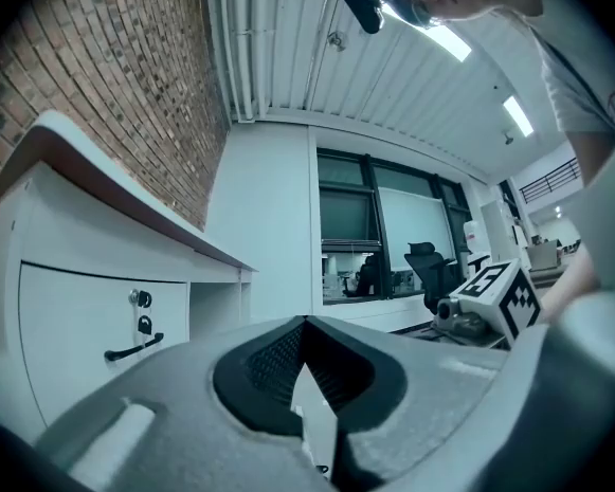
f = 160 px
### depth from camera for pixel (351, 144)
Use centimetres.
217.4cm.

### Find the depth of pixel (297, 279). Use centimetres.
146.9cm.

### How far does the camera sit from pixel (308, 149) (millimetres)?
1834mm.

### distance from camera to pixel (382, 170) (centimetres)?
243.1cm.

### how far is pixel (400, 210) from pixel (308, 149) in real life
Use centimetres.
165.7cm.

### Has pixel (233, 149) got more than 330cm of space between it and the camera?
No.

